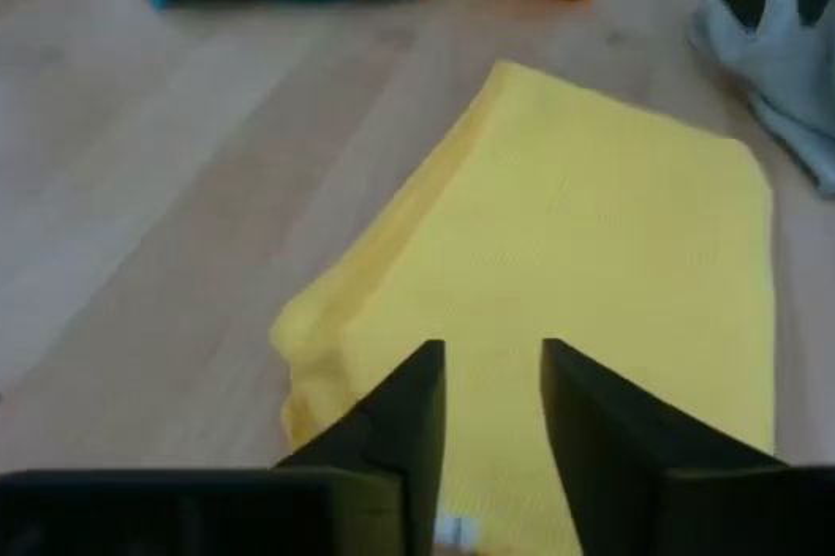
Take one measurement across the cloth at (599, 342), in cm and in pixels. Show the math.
Actual size ≈ 16.8 cm
Endpoints: (380, 216), (772, 442)
Size in the image = sqrt((772 - 380)^2 + (442 - 216)^2) = 452 px
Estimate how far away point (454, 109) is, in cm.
26.7
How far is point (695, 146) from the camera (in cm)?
27.0
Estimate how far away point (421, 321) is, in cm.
18.5
